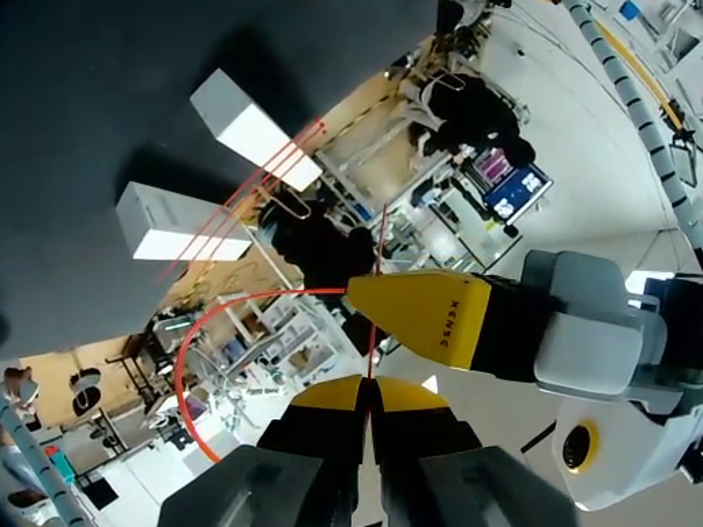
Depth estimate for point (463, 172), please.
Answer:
295.6 cm
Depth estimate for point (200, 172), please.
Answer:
45.6 cm
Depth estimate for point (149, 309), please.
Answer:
66.6 cm
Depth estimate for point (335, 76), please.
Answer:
47.8 cm
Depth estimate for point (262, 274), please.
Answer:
358.5 cm
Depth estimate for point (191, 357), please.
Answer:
258.3 cm
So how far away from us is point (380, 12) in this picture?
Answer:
37.0 cm
